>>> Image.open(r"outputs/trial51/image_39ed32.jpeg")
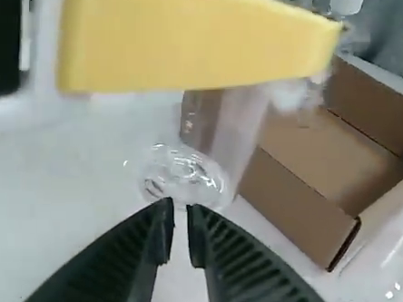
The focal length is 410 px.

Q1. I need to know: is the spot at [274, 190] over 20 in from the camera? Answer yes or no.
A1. no

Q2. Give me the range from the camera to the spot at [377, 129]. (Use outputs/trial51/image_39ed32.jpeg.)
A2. 14.2 in

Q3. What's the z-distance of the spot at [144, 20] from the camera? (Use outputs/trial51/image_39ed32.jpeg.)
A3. 2.6 in

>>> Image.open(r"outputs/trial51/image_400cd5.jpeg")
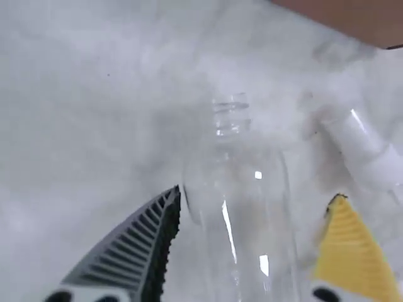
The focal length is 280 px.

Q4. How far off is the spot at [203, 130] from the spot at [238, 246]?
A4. 2.6 in

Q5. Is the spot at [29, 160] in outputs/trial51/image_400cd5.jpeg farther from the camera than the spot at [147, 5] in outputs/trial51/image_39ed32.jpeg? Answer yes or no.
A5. yes

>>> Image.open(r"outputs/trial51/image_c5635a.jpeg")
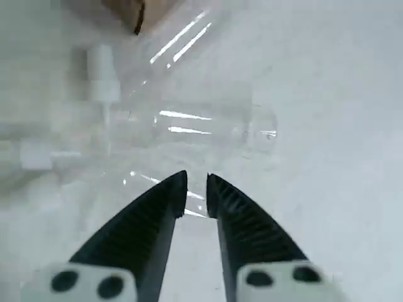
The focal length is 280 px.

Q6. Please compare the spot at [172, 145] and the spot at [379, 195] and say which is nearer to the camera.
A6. the spot at [172, 145]

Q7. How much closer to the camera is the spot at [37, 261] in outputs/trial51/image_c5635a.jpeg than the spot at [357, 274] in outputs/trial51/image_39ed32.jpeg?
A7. 2.9 in

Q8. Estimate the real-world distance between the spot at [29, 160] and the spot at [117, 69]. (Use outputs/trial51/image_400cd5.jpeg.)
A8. 2.3 in

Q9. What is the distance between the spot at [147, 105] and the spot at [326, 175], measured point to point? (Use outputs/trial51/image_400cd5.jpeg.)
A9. 4.0 in

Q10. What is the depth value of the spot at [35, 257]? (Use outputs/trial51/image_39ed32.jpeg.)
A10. 9.5 in

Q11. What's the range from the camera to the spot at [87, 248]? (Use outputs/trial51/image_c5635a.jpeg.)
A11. 3.4 in

